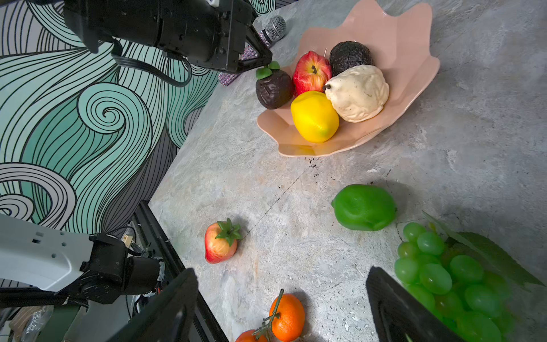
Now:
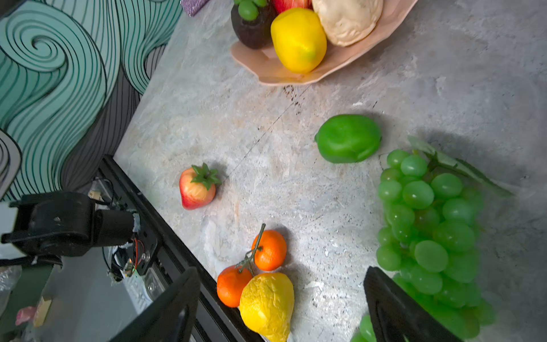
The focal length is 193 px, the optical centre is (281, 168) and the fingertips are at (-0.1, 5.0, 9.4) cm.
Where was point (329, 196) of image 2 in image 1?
[347, 262]
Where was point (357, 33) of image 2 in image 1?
[365, 115]
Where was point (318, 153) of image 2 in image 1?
[335, 218]
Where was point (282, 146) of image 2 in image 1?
[300, 206]
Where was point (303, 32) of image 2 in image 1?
[317, 115]
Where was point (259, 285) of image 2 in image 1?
out of view
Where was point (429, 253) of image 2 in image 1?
out of view
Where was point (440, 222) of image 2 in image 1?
[463, 309]
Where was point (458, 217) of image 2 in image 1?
[482, 308]
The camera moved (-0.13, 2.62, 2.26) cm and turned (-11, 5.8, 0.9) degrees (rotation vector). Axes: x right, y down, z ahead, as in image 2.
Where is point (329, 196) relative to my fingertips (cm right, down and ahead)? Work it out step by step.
Match in image 1: (347, 262)
Lens distortion: small, but non-square pixels can throw off triangulation
Depth by eye ≈ 22.7 cm
Right of the camera = (x - centre x) · depth / focal length = (329 - 281) · 22.7 / 193 = 5.6 cm
Down from the camera = (y - centre y) · depth / focal length = (196 - 168) · 22.7 / 193 = 3.3 cm
From the fingertips = (right, down, depth) - fingertips = (5.6, 3.3, 22.7) - (-0.1, 5.0, 9.4) = (5.7, -1.7, 13.3) cm
Is that point where the fingertips would close? no
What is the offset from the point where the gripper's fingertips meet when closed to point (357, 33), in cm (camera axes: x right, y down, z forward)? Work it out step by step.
Match in image 1: (365, 115)
Lens distortion: small, but non-square pixels can throw off triangulation
Depth by eye ≈ 21.6 cm
Right of the camera ≈ 8.5 cm
Down from the camera ≈ -14.1 cm
From the fingertips = (right, down, depth) - fingertips = (8.5, -14.1, 21.6) - (-0.1, 5.0, 9.4) = (8.6, -19.1, 12.2) cm
Is that point where the fingertips would close? no
